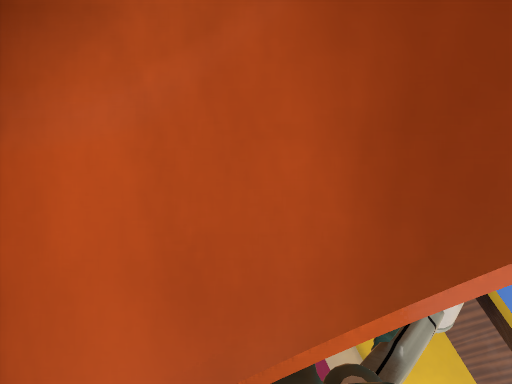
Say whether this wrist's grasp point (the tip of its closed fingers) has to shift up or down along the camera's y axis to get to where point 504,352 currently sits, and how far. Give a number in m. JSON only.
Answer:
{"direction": "down", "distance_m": 0.501}

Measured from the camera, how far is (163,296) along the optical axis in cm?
3.4

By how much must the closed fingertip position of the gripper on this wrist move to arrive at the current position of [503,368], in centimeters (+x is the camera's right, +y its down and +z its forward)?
(78.4, 55.2, 96.5)

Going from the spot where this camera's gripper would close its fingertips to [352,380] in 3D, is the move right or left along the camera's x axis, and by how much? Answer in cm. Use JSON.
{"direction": "right", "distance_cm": 1.9}

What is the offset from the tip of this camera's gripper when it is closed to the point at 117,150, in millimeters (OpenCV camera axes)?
(-16, -11, -81)

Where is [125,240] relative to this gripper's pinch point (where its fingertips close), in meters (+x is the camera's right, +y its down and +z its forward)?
(-0.013, -0.002, -0.084)

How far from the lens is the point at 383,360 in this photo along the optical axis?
73 millimetres

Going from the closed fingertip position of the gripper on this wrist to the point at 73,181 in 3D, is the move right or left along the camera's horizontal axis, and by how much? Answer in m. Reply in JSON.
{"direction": "left", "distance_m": 0.020}

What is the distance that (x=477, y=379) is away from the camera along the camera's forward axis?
112.7 cm

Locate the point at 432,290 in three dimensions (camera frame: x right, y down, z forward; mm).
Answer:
(12, 7, 24)

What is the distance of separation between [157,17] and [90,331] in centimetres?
3.5

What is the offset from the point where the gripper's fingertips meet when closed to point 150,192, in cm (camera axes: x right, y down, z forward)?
(-1.1, -0.7, -8.3)

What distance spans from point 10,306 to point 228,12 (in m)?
0.037

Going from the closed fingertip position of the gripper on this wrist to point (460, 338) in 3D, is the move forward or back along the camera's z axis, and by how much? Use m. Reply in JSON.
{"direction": "forward", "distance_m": 1.039}

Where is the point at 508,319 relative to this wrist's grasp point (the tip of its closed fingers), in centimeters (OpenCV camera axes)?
(101.4, 50.5, 125.6)

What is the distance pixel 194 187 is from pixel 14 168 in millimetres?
22

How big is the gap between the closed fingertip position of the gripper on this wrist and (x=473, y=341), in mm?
1338

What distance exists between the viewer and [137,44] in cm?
4.2

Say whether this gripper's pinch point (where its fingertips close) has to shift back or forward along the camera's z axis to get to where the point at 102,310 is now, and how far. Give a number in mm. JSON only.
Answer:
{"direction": "back", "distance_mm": 86}

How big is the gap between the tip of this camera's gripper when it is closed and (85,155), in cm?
8.3
